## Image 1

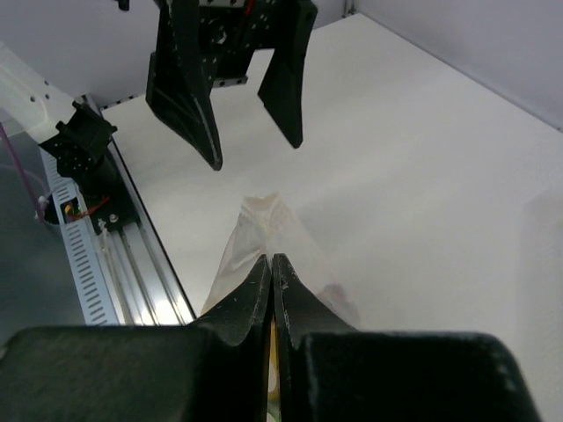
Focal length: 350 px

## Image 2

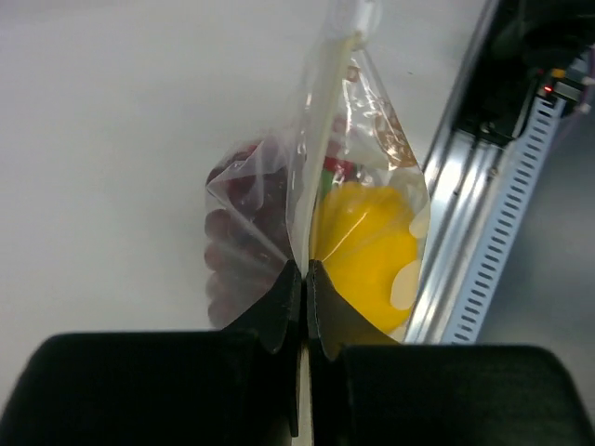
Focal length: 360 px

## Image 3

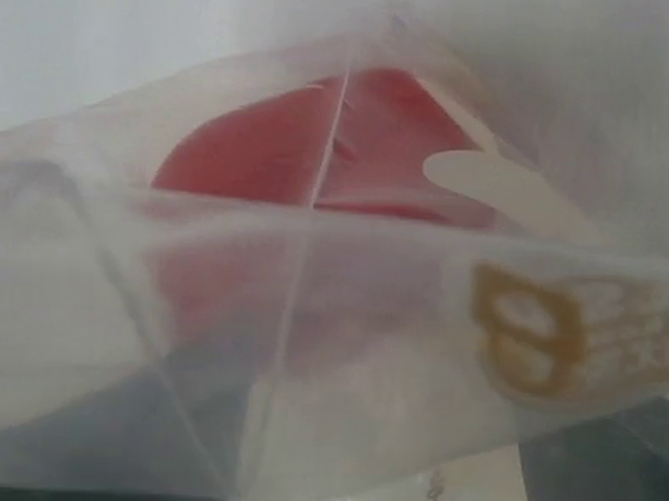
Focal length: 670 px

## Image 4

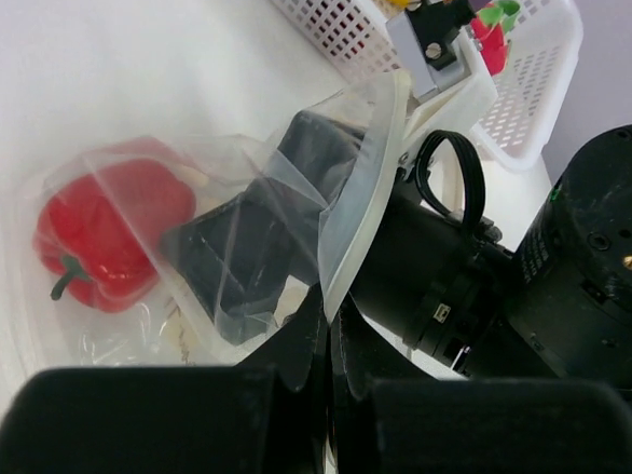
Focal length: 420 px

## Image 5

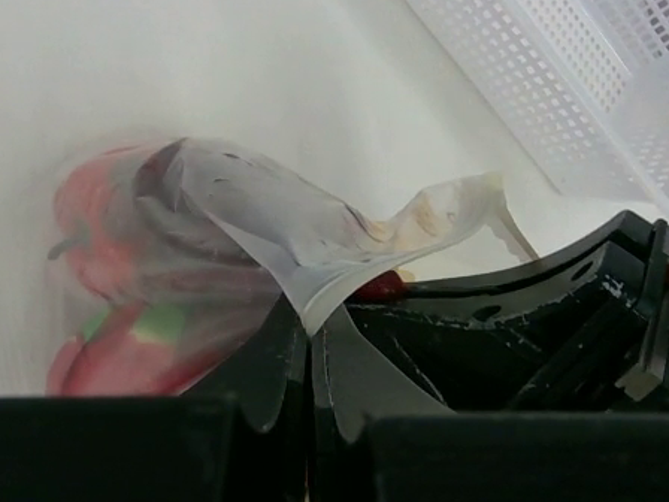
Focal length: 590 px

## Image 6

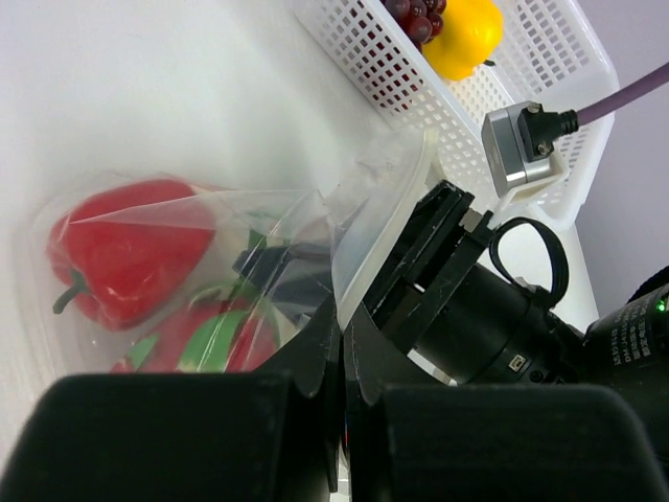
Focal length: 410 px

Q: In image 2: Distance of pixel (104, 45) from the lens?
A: That's 406mm.
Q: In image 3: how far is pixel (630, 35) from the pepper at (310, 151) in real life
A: Close to 90mm.
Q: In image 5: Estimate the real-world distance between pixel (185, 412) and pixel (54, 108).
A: The distance is about 352mm.
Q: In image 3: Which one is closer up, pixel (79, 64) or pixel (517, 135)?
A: Should be pixel (517, 135).
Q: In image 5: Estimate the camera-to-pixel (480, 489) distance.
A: 32mm, roughly.
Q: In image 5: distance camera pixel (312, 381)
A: About 91mm from the camera.
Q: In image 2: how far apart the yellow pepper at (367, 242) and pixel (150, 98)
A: Roughly 339mm.
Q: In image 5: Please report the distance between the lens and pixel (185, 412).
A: Somewhere near 35mm.
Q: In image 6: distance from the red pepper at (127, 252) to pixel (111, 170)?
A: About 59mm, straight-line.
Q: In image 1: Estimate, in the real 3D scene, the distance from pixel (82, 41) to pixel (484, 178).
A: Just about 807mm.
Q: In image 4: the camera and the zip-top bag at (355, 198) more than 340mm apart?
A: Nope
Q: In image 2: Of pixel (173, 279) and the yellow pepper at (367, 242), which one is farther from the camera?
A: pixel (173, 279)
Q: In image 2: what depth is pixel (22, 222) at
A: Close to 401mm.
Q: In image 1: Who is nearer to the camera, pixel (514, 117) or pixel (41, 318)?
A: Pretty sure it's pixel (41, 318).
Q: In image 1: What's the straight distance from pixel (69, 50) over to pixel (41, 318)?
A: They're about 535mm apart.
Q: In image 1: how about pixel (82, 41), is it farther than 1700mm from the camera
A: Nope
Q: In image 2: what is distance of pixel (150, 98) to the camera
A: I'd say 408mm.
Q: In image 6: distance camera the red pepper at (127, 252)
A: 264mm, roughly.
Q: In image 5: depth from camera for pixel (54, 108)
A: Somewhere near 334mm.
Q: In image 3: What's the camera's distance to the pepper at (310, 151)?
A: Maybe 166mm.
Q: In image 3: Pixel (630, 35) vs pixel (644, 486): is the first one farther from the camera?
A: Yep
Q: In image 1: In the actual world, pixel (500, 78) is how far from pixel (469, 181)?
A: Roughly 287mm in a straight line.
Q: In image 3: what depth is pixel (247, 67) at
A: Roughly 244mm from the viewpoint.
